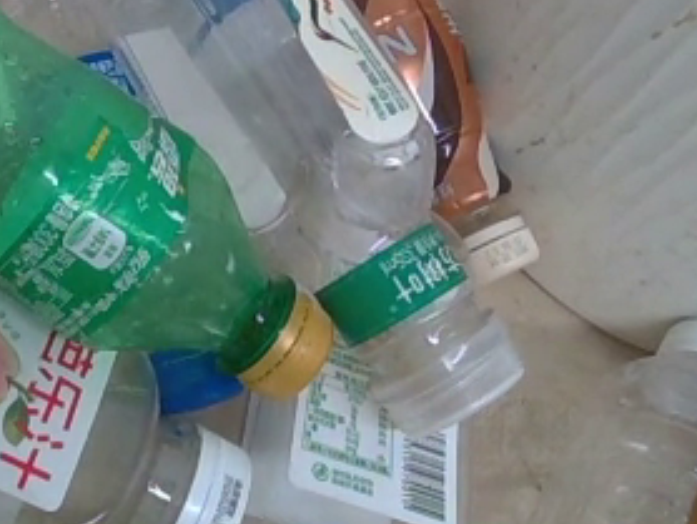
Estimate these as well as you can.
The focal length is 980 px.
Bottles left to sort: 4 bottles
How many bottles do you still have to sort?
4 bottles

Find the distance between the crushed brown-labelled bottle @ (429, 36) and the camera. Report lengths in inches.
About 14.8 in from the camera.

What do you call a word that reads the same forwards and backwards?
It is called a palindrome, such as "level".

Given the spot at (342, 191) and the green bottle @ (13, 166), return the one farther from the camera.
I'd go with the spot at (342, 191).

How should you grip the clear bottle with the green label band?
Close your grip gently around its body, since thin plastic can buckle under too much force.

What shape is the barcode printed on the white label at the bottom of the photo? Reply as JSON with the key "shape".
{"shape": "rectangle"}

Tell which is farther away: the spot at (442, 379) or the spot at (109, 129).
The farther one is the spot at (442, 379).

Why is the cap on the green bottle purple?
It isn't purple; it's gold.

